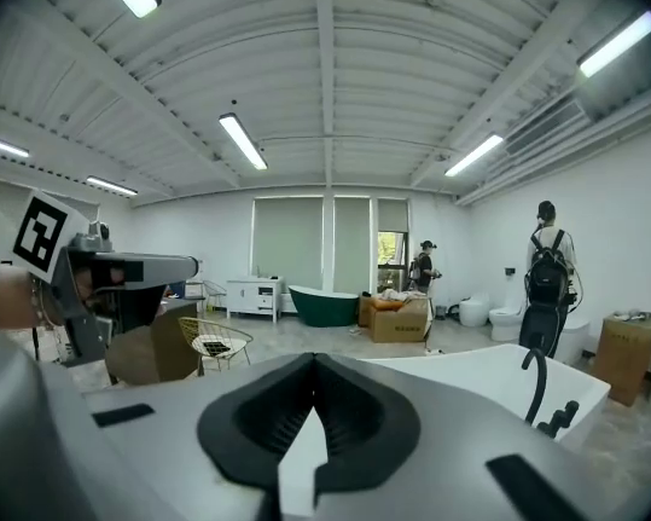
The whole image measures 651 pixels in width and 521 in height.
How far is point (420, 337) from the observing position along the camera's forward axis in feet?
7.52

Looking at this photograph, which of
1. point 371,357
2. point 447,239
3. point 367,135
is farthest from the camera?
point 447,239

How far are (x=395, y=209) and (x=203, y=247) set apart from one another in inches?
168.88

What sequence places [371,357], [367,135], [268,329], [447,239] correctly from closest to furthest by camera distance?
[371,357] < [367,135] < [268,329] < [447,239]

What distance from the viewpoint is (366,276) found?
3.71 m

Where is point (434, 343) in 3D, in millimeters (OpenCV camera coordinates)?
(1535, 1155, 2220)

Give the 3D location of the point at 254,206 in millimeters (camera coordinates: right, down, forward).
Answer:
(-1532, -1188, 3724)

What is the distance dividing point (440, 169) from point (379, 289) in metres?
2.62

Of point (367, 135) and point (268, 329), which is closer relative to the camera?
point (367, 135)

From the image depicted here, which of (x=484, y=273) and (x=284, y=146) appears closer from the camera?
(x=284, y=146)

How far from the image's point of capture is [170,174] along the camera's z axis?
9.257ft

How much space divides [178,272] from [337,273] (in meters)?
3.61

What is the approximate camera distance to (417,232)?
11.704ft

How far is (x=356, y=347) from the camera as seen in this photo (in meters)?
2.23

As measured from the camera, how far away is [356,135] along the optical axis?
80.01 inches

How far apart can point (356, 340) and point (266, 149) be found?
3.20 m

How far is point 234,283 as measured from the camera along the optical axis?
313.5cm

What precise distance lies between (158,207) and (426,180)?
6418 millimetres

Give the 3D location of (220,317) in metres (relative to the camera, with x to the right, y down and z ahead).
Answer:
(-2.054, 1.103, 3.169)

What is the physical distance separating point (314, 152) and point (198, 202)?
117.00 inches

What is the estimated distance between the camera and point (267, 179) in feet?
11.35

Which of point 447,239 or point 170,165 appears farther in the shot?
point 447,239

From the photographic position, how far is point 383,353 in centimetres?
205.4
